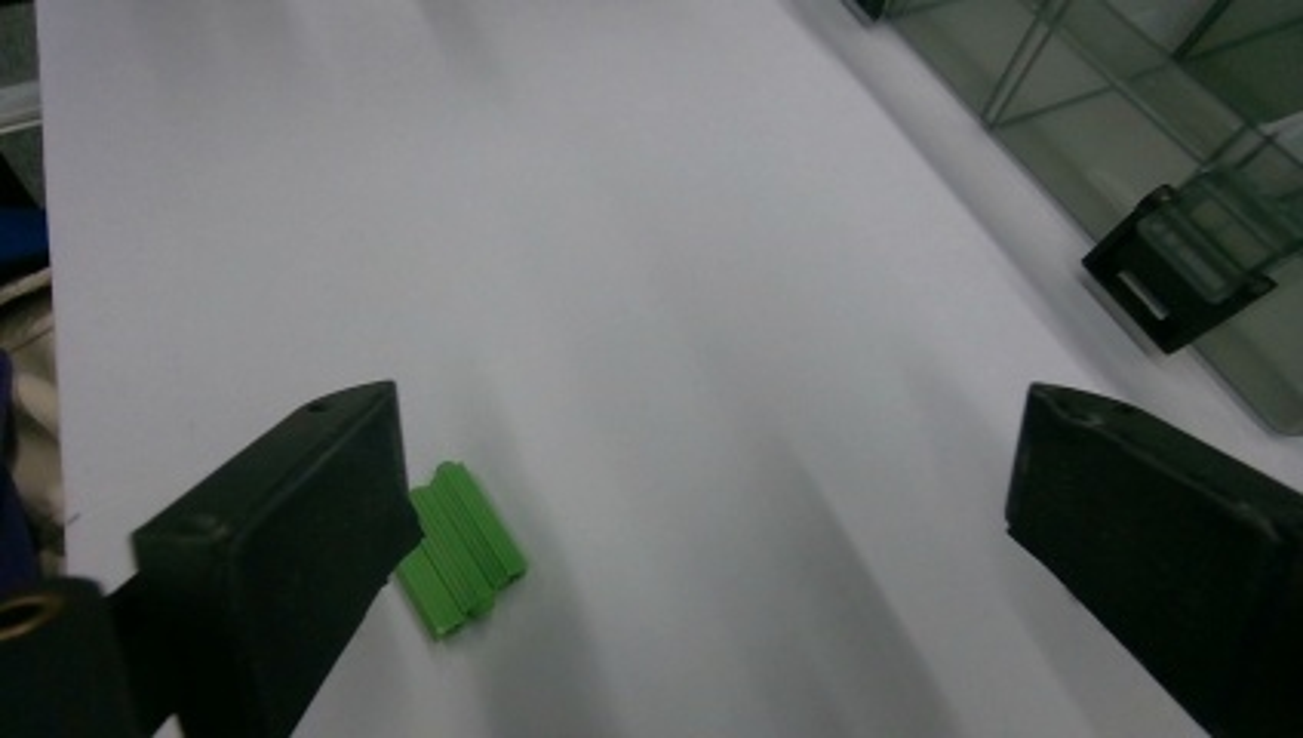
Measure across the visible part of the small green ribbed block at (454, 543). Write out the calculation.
Real size ~ 1.9 cm
Endpoints: (399, 577), (497, 518)
Size in the image = sqrt((497 - 399)**2 + (577 - 518)**2) = 114 px
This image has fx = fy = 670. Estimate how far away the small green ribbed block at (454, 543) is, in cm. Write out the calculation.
Depth = focal length * real size / size in the image = 670 * 1.9 / 114 = 11.2 cm
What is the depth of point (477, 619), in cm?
11.7
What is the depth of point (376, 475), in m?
0.078
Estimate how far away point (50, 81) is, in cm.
17.5
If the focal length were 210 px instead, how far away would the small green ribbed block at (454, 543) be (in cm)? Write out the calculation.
Depth = focal length * real size / size in the image = 210 * 1.9 / 114 = 3.5 cm
